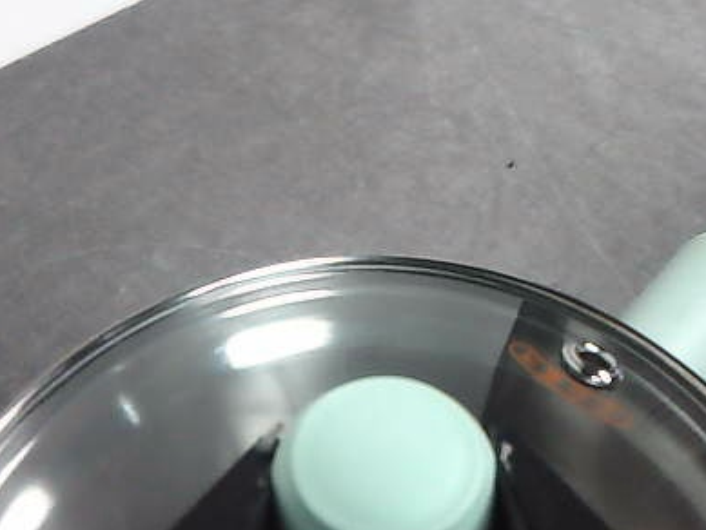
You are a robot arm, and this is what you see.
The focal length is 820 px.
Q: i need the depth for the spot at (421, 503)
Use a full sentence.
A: Looking through the camera, the spot at (421, 503) is about 0.099 meters away.
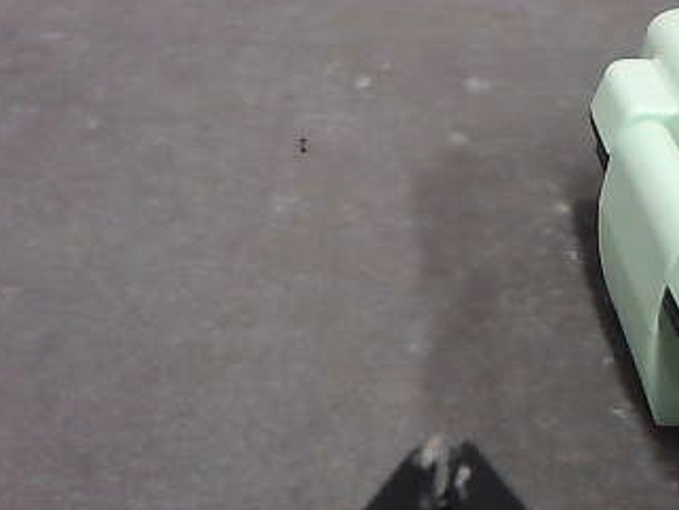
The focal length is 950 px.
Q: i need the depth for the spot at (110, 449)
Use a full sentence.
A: Looking through the camera, the spot at (110, 449) is about 0.291 meters away.
